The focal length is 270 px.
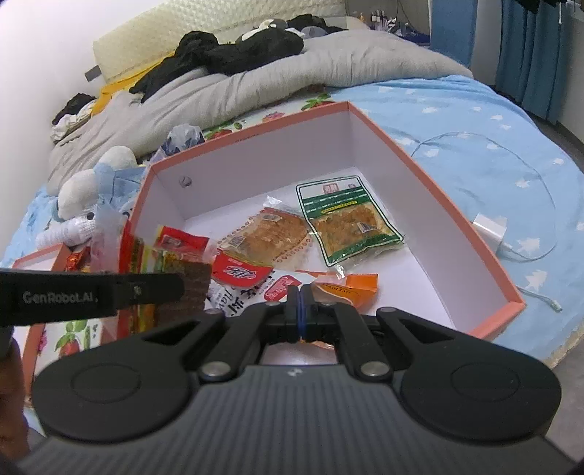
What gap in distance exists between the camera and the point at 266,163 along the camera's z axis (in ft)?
1.31

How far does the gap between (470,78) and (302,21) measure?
3.529ft

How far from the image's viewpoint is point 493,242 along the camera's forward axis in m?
0.26

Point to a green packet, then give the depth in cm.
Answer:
(347, 219), 34.7 cm

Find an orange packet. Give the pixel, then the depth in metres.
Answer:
(354, 288), 0.258 metres

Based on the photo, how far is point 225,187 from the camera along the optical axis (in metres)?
0.41

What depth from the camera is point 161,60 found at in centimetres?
143.3

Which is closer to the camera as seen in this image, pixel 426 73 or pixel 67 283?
pixel 67 283

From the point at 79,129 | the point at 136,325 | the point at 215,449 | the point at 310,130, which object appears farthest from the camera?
the point at 79,129

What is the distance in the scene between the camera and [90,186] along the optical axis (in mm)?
456

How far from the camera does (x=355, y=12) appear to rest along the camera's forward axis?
1471 mm

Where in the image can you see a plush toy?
(84, 193)

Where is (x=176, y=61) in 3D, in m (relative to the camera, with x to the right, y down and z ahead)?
(-0.455, -0.630, 0.825)

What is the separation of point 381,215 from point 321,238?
8.6cm

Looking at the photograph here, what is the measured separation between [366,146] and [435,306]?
0.22 metres

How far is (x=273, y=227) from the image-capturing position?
357 mm

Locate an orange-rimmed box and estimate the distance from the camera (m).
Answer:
[398, 177], 0.275 m

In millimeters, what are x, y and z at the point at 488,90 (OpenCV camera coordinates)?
(537, -378, 543)

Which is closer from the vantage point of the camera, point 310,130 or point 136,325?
point 136,325

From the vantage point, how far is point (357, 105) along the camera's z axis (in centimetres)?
58.0

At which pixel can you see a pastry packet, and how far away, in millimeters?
(270, 238), 341 millimeters

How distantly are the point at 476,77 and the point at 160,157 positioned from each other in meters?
2.27

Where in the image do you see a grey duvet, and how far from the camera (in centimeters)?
(255, 80), 63.4 centimeters
